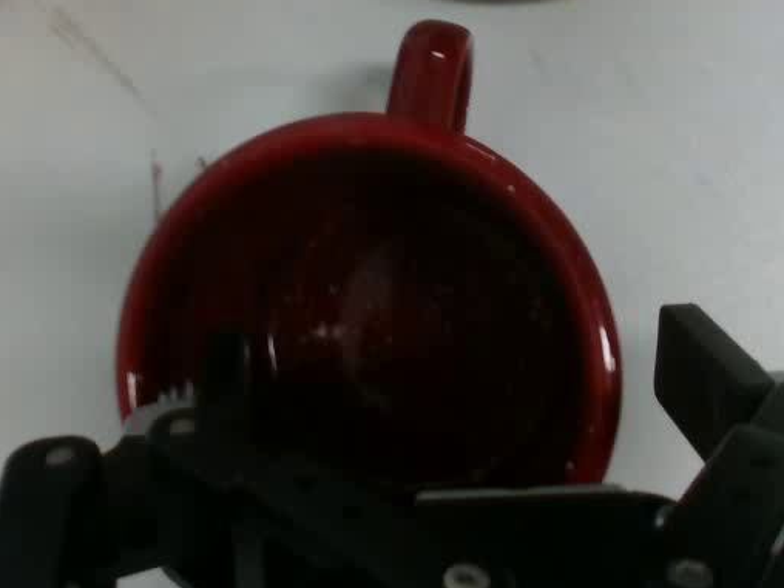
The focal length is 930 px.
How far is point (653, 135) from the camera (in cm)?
25.1
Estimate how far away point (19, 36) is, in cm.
29.5
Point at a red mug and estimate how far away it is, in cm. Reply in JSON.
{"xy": [419, 303], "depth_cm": 25.4}
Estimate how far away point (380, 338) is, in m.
0.26
